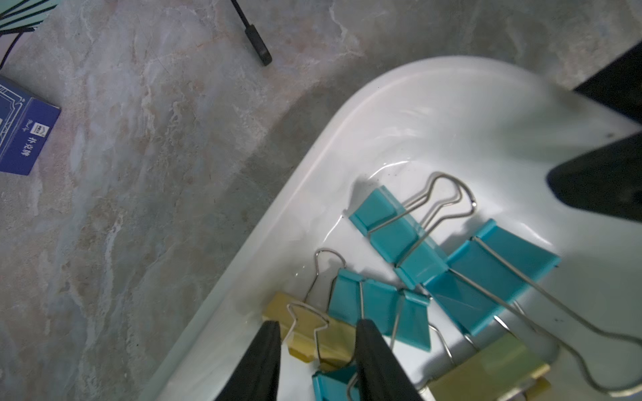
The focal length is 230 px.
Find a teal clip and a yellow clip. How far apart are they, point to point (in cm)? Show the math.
Teal clip: at (386, 302), depth ≈ 12.2 cm
Yellow clip: at (337, 336), depth ≈ 12.0 cm
Difference across the image ≈ 3.1 cm
Depth difference = 12.2 - 12.0 = 0.2 cm
Distance = √(difference across the image² + depth difference²) = √(3.1² + 0.2²) = 3.1 cm
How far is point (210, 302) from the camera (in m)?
0.083
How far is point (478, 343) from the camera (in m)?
0.122
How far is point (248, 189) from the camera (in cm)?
15.8
